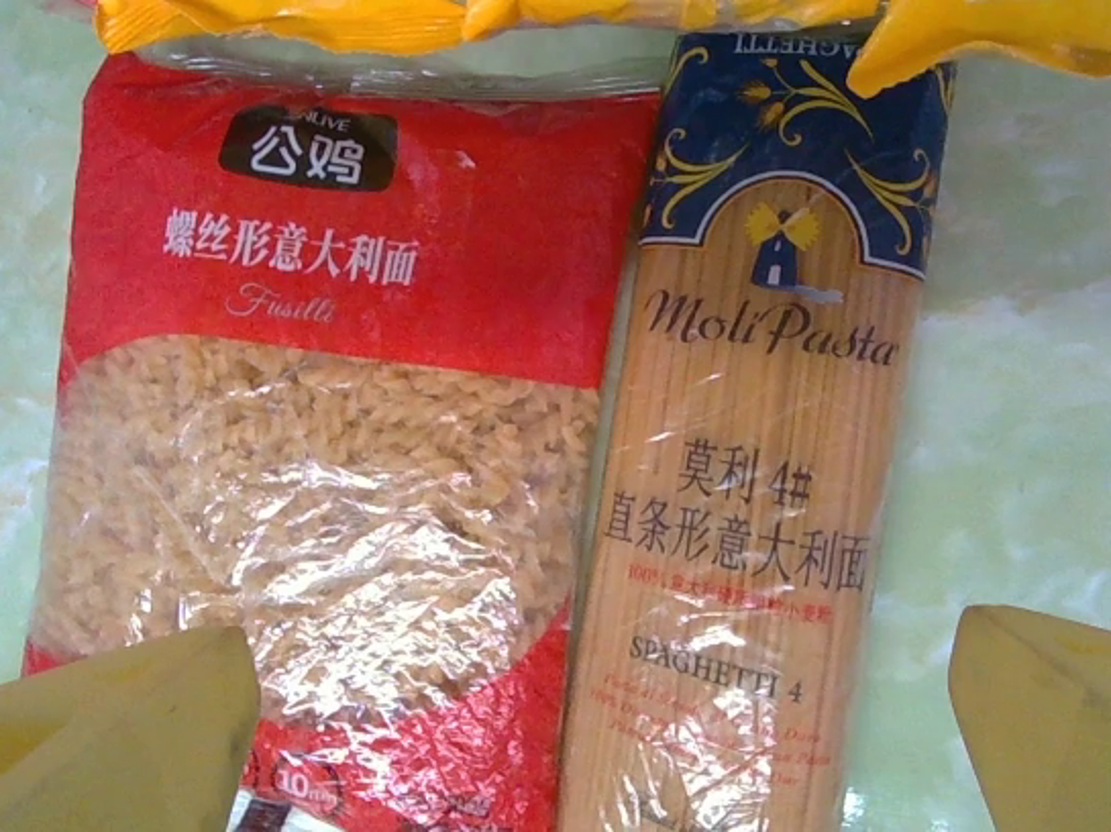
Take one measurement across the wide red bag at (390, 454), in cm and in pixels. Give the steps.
Actual size: about 16.4 cm
Edges: (57, 419), (586, 476)
Apparent size = sqrt((586 - 57)^2 + (476 - 419)^2) = 532 px
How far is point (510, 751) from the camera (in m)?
0.216
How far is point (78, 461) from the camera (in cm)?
23.9
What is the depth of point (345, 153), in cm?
22.6
